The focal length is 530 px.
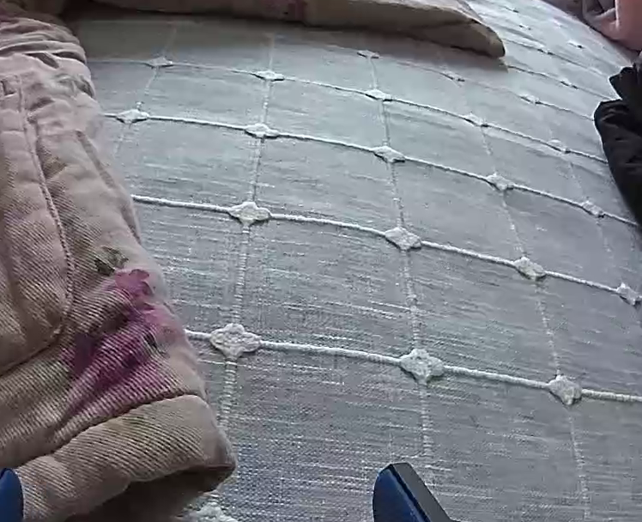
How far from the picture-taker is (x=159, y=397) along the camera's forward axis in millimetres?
135

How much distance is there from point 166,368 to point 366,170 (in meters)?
0.182

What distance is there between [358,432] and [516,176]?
21.6 cm

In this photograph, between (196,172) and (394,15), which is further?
(394,15)

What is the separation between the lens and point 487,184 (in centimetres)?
31.1

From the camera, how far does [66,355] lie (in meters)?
0.142

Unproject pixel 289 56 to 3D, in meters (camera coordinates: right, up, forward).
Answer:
(-0.017, 0.151, 0.371)

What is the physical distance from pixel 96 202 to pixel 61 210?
15mm

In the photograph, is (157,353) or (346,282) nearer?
(157,353)

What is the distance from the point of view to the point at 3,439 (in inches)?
4.86

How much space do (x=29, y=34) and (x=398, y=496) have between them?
341 millimetres

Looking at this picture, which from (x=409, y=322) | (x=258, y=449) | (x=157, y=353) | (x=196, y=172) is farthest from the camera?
(x=196, y=172)

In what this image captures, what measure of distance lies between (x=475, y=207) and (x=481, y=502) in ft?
0.548

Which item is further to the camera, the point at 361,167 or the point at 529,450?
the point at 361,167

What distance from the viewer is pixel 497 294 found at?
0.815ft

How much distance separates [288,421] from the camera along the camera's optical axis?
0.596 feet

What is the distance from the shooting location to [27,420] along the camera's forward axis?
0.421ft

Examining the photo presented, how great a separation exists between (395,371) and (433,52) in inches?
12.98

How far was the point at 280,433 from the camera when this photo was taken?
17.8cm

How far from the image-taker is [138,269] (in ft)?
0.542

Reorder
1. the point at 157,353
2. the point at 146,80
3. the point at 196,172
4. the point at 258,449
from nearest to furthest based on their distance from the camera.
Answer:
the point at 157,353 < the point at 258,449 < the point at 196,172 < the point at 146,80

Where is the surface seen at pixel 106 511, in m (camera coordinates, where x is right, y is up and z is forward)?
(-0.065, -0.079, 0.143)

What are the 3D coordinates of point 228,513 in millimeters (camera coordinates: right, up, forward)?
(-27, -81, 154)
